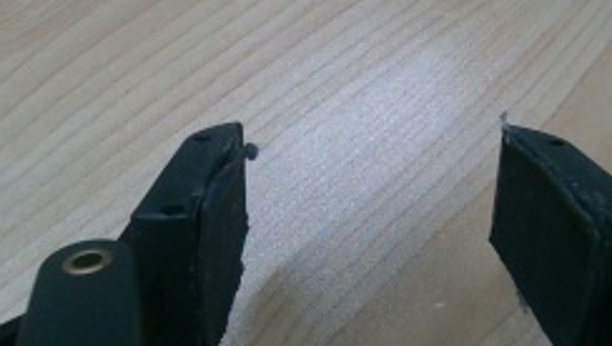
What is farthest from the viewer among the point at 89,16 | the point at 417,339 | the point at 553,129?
the point at 89,16

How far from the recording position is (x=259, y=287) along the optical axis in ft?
0.393

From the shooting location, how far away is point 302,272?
121mm

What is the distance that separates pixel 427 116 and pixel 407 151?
1.2cm

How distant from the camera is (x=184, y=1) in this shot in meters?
0.164

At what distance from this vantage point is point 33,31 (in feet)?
0.528

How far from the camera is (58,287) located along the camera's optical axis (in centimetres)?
6.5

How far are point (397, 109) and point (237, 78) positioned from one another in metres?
0.044

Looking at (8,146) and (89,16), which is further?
(89,16)

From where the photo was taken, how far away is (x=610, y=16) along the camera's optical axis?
15.3cm

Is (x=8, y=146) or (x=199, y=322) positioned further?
(x=8, y=146)

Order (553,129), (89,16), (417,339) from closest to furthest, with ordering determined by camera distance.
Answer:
1. (417,339)
2. (553,129)
3. (89,16)

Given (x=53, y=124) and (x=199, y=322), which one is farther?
(x=53, y=124)

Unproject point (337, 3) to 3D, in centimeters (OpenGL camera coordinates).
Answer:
(0.9, 5.1, -16.1)

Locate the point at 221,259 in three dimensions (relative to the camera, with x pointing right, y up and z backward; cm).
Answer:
(-1.3, -1.3, -8.5)

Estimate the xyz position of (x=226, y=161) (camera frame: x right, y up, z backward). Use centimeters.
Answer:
(-1.3, 0.2, -8.8)

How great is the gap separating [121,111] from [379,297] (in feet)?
0.269

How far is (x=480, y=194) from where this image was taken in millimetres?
128

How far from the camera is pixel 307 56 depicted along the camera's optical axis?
0.151m

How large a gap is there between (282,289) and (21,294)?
5.7 cm

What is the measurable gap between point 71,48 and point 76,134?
3.1cm

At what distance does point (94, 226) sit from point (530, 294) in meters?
0.095

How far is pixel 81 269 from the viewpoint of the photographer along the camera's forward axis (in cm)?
6.8
